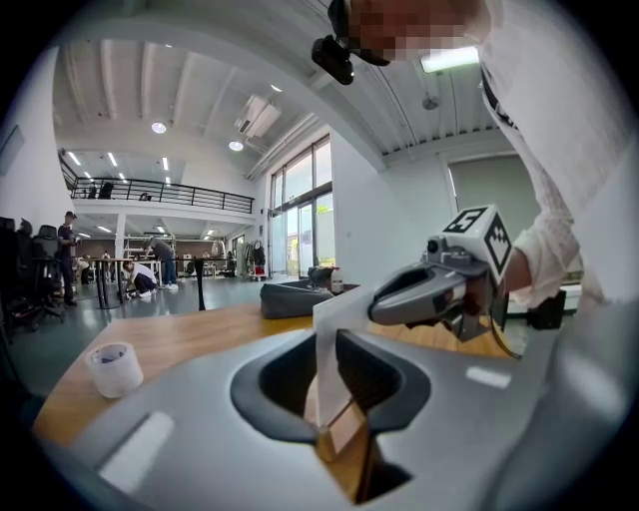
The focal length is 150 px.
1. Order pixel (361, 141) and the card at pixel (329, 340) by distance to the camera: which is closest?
The card at pixel (329, 340).
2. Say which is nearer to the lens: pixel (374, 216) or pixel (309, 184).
Pixel (374, 216).
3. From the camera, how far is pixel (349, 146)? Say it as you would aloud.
Two hundred eighty-nine centimetres.
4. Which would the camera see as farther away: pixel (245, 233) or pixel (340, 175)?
Pixel (245, 233).
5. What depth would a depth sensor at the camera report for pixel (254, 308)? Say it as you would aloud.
Sixty-four centimetres.
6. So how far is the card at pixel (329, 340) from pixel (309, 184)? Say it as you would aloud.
Four hundred fifty-nine centimetres.
